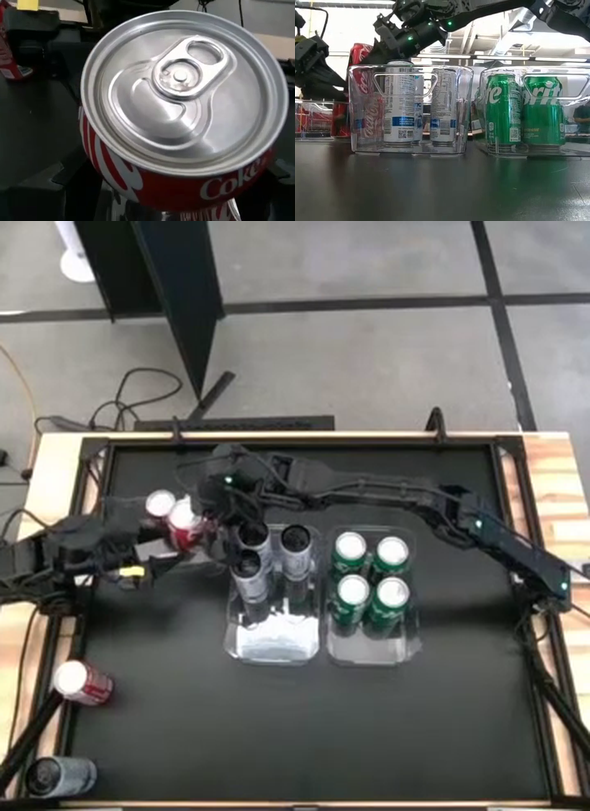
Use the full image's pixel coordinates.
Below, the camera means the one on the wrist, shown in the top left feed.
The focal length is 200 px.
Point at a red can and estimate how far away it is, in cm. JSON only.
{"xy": [185, 117], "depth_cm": 6.2}
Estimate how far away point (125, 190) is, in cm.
6.8
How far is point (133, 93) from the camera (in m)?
0.065
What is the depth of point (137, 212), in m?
0.230
